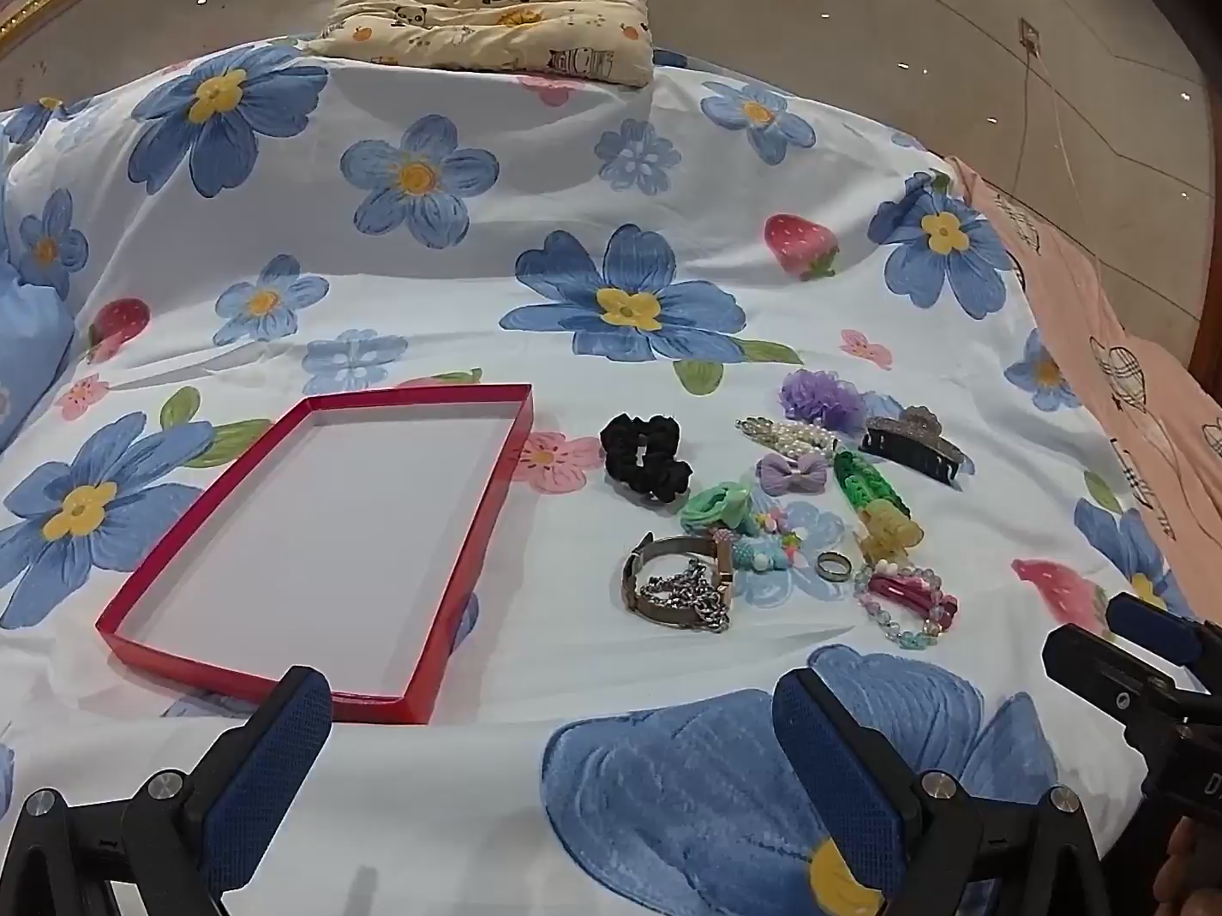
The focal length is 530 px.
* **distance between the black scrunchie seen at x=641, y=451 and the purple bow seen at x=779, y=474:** 10 cm
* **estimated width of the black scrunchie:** 5 cm
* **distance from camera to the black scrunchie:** 35 cm
